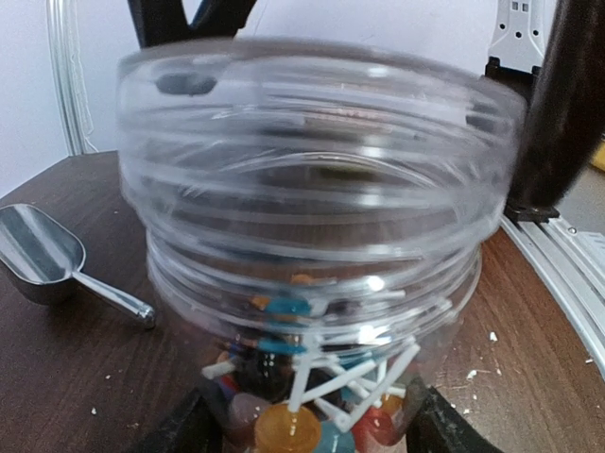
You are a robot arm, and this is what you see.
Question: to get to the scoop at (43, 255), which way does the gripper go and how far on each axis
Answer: 20.1 centimeters left; 0.0 centimeters up; 9.2 centimeters forward

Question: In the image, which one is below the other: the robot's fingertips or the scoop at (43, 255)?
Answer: the robot's fingertips

